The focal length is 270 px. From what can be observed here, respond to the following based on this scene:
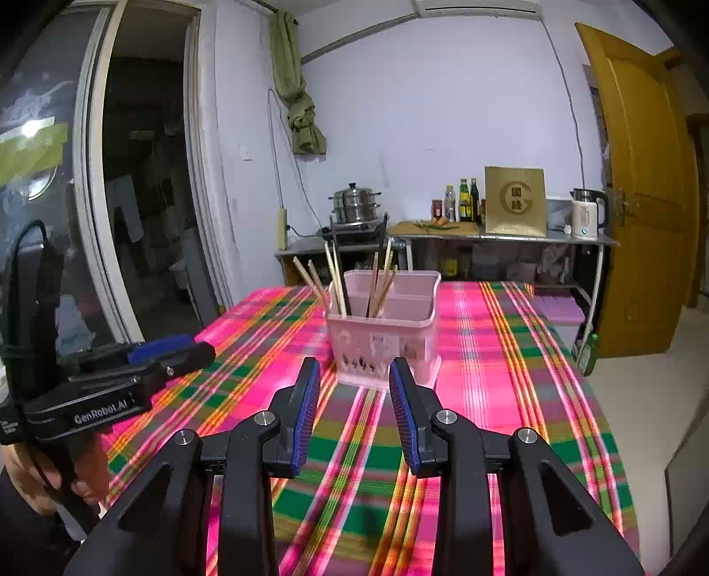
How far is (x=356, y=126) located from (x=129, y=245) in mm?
2512

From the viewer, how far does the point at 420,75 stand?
48.03 inches

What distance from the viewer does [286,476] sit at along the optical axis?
6.3 cm

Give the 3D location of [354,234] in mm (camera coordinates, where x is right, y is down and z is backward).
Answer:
(9, -313, -1338)

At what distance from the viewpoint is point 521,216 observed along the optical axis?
1.00m

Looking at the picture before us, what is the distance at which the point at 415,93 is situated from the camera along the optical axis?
4.209 feet

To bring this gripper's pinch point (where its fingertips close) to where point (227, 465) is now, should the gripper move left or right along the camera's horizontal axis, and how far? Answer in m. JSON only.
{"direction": "left", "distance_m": 0.034}

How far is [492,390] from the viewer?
316 millimetres

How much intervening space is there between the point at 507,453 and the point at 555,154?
5.864 feet

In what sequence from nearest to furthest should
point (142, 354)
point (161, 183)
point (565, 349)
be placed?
1. point (142, 354)
2. point (565, 349)
3. point (161, 183)

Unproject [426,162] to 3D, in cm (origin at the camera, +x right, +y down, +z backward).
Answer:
(43.9, -80.7, -145.5)

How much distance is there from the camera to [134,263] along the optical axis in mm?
2230

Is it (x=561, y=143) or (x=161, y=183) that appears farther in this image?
(x=161, y=183)

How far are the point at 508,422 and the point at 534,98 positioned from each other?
1760 mm

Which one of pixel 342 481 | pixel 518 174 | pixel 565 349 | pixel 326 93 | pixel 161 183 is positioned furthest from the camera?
pixel 161 183

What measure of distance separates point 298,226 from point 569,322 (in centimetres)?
165.3

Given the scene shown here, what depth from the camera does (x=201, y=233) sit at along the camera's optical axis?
127.5 cm

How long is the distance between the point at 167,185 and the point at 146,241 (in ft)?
2.18

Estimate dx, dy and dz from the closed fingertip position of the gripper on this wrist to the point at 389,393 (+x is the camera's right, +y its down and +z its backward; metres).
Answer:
(0.048, 0.093, -0.224)

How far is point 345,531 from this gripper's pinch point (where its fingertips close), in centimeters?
18.3

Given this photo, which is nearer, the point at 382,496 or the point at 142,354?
the point at 142,354

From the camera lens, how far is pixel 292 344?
508 millimetres

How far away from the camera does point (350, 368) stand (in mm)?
380

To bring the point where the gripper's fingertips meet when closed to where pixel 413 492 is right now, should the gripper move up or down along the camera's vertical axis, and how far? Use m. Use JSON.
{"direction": "down", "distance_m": 0.153}

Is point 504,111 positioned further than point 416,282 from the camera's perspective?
Yes

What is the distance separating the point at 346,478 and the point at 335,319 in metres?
0.20

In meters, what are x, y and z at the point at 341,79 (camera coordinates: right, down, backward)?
(-0.076, -1.440, -1.377)
